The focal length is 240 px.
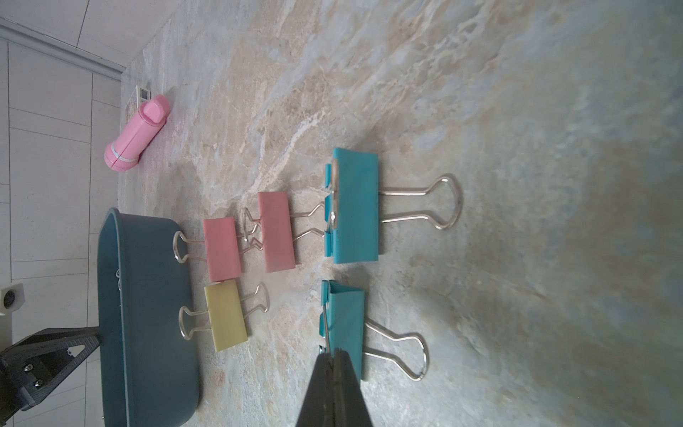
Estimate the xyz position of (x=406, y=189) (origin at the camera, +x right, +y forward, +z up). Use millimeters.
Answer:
(37, 117, 17)

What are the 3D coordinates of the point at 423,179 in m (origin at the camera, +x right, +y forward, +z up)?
(0.043, 0.111, 0.020)

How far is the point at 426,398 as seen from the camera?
111 millimetres

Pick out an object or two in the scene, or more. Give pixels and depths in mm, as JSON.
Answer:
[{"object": "teal binder clip", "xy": [345, 326], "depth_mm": 124}]

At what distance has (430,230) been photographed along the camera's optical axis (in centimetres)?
11.0

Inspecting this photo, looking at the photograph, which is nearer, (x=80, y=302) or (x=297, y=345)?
(x=297, y=345)

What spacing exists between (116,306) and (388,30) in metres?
0.44

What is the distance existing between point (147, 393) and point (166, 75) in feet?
1.23

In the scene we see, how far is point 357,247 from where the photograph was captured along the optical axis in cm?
11.5

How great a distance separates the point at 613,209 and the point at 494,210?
0.03 meters

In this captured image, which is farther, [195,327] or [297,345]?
[195,327]

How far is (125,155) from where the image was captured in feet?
1.31

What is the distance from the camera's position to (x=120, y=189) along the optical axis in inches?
21.74

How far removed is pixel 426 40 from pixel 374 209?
7.6cm

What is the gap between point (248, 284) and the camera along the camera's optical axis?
0.680ft

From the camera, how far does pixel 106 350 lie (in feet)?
1.05

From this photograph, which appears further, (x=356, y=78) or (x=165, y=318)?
(x=165, y=318)

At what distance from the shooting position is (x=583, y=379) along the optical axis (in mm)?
78
